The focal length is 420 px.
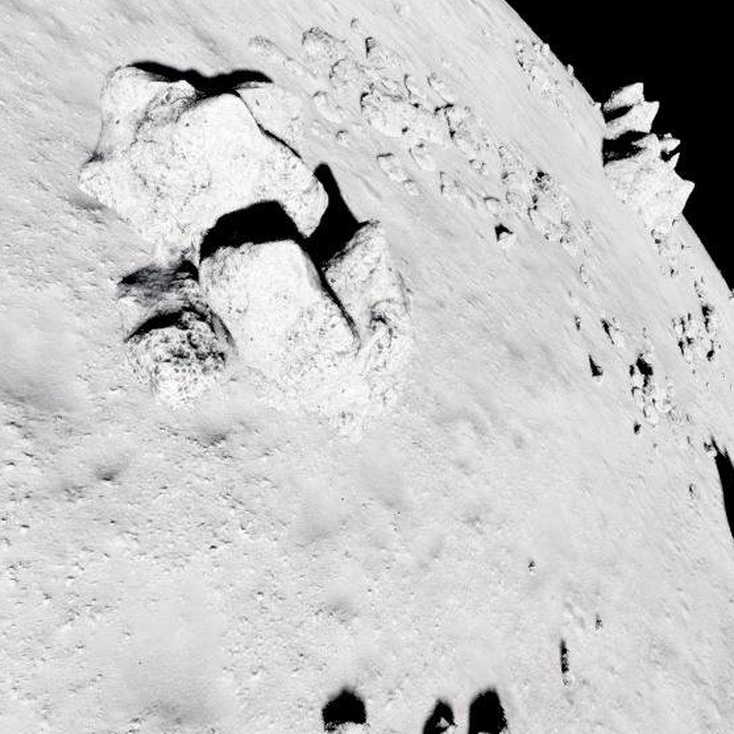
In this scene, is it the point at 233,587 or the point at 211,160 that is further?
the point at 211,160

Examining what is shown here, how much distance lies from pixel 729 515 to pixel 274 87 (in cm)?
2478

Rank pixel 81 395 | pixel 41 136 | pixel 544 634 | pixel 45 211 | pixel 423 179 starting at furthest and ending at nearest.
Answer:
pixel 423 179, pixel 544 634, pixel 41 136, pixel 45 211, pixel 81 395

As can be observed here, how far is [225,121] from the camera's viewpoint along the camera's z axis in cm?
586

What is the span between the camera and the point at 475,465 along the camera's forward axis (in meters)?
9.79

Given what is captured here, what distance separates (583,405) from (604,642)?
674cm

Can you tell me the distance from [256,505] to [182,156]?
5.28 m

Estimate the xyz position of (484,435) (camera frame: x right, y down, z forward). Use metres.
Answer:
(2.86, 1.67, 10.41)

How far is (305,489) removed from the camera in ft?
22.6

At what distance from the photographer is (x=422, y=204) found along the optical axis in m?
12.6

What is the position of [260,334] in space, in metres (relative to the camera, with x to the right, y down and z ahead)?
(-1.64, -0.51, 6.44)

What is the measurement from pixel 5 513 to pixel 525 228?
662 inches

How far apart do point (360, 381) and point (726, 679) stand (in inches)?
647

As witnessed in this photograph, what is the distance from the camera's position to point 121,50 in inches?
320

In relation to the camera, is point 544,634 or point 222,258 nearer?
point 222,258

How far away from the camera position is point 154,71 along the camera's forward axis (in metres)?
8.43

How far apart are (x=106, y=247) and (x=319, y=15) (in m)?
11.9

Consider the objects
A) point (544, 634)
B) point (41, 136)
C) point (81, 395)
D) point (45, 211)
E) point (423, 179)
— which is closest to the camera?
point (81, 395)

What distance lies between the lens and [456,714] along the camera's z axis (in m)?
7.19

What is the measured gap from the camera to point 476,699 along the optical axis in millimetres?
7549

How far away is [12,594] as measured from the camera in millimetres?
4332

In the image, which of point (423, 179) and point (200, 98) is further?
point (423, 179)

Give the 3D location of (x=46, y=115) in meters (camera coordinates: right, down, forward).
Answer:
(-5.17, -4.07, 6.65)
